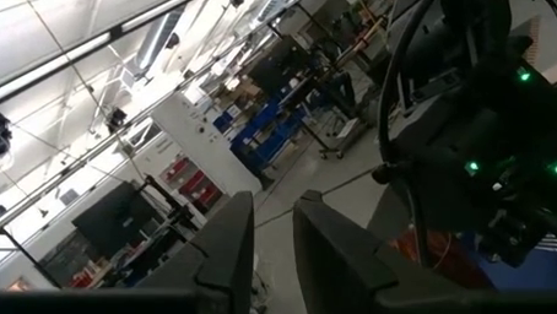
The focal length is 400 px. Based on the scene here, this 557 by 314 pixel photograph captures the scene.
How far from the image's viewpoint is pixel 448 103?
0.270 m

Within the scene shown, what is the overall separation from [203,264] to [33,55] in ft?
13.796

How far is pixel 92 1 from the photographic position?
3.562m

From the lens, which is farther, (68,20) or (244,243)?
(68,20)

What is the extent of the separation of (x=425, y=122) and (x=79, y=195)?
16.513 feet

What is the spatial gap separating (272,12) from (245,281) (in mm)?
5458

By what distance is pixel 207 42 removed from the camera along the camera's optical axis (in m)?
5.070

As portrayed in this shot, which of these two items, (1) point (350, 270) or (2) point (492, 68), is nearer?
(1) point (350, 270)

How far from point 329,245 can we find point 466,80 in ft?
0.762

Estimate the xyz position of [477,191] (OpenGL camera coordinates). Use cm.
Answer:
(12.1, -2.1, -25.8)

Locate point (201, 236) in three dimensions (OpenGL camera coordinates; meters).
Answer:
(-0.015, -0.015, -0.077)

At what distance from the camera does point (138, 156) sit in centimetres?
488.7

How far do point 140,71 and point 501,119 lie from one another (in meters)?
5.121

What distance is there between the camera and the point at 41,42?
134.27 inches

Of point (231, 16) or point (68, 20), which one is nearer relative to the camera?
point (68, 20)

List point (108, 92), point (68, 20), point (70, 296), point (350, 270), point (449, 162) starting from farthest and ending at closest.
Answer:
point (108, 92), point (68, 20), point (449, 162), point (350, 270), point (70, 296)

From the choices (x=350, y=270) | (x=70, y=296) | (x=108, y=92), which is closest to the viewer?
(x=70, y=296)

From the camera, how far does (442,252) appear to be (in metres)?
0.383

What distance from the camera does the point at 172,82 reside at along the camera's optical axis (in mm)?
5052

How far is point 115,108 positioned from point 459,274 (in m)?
5.113

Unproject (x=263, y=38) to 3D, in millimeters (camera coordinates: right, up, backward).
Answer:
(-214, 1581, -5249)

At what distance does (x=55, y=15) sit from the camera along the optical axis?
10.731 ft

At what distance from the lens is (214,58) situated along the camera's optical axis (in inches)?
202.35
